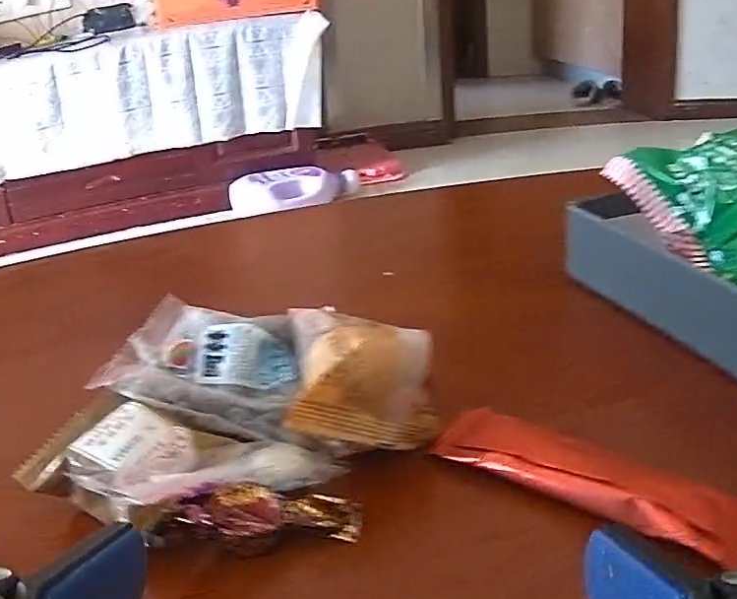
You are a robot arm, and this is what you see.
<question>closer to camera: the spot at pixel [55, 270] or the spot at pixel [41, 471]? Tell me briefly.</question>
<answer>The spot at pixel [41, 471] sits closer.</answer>
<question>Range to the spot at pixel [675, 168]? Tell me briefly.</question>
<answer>The spot at pixel [675, 168] sits about 13.3 inches away.</answer>
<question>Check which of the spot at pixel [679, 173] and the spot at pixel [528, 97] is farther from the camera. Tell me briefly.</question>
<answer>The spot at pixel [528, 97] is further.</answer>
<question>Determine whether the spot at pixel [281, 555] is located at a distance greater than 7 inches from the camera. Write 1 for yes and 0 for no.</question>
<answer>1</answer>
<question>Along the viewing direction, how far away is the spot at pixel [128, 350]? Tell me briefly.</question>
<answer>That's 11.6 inches.</answer>
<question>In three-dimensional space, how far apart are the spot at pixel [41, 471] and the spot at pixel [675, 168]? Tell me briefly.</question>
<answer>It's about 12.3 inches.</answer>
